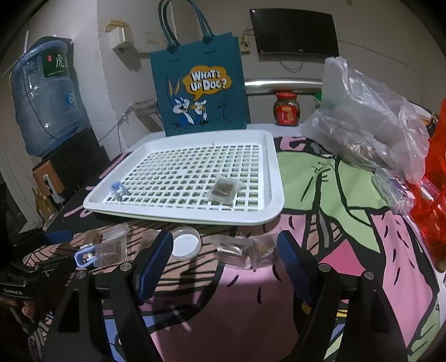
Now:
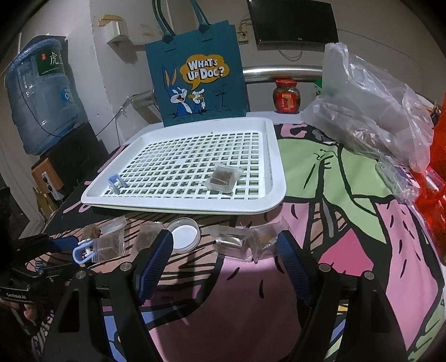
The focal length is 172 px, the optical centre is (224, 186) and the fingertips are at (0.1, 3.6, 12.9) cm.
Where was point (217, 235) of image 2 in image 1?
[218, 244]
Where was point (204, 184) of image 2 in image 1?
[205, 195]
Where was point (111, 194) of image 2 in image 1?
[114, 201]
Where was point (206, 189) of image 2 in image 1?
[207, 200]
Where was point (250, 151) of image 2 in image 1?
[250, 163]
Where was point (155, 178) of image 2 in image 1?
[157, 187]
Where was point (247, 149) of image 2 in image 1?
[247, 162]
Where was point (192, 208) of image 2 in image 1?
[194, 218]
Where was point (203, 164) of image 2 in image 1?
[205, 176]
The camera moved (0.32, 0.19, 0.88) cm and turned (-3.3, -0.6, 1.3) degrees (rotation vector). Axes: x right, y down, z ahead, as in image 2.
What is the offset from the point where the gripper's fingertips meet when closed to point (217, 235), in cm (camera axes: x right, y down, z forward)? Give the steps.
Match in image 1: (218, 244)
Lens distortion: small
Without the rotation = (218, 244) rotated by (3.3, 0.6, -1.3) degrees = (221, 233)
Shift in x = 221 - 217 = 4 px, too small to triangulate
Depth ~ 14.0 cm
Right of the camera = (x - centre x) * depth / focal length = (217 - 224) * 14.0 / 172 = -0.6 cm
Down from the camera = (y - centre y) * depth / focal length = (235 - 186) * 14.0 / 172 = 4.0 cm
From the fingertips = (right, down, depth) - fingertips = (-0.6, 4.0, 14.0) - (0.1, 3.6, 12.9) = (-0.7, 0.4, 1.1) cm
Between the fingers? maybe
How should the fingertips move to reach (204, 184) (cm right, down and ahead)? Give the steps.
Match in image 1: (205, 195)
Lens distortion: small
Without the rotation = (205, 195) rotated by (3.3, 0.6, -1.3) degrees = (207, 185)
Shift in x = 207 - 204 = 3 px, too small to triangulate
Depth ~ 20.6 cm
Right of the camera = (x - centre x) * depth / focal length = (204 - 224) * 20.6 / 172 = -2.4 cm
Down from the camera = (y - centre y) * depth / focal length = (184 - 186) * 20.6 / 172 = -0.2 cm
From the fingertips = (right, down, depth) - fingertips = (-2.4, -0.2, 20.6) - (0.1, 3.6, 12.9) = (-2.5, -3.8, 7.7) cm
Between the fingers? no
